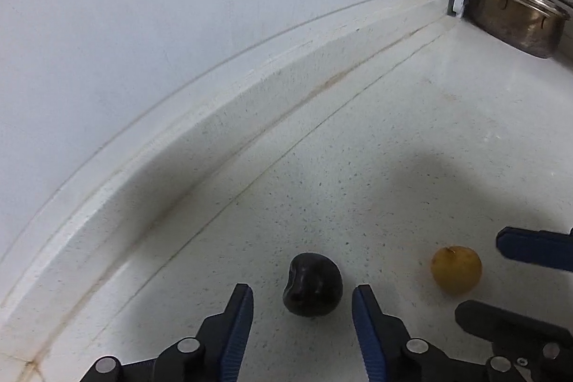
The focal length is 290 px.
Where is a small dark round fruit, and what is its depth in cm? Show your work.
Pixel: (314, 284)
Opposite edges: (307, 316), (322, 255)
Apparent size = sqrt((322 - 307)^2 + (316 - 255)^2) = 63 px
Real size: about 2.9 cm
Depth = focal length * real size / apparent size = 290 * 2.9 / 63 = 13.3 cm
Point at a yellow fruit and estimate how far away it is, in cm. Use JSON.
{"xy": [455, 267], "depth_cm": 12.6}
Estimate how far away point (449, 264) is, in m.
0.128
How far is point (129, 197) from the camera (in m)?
0.146
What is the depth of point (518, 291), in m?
0.135
